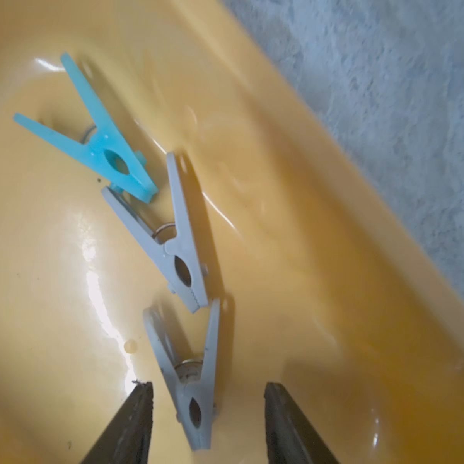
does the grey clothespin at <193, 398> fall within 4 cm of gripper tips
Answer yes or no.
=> Yes.
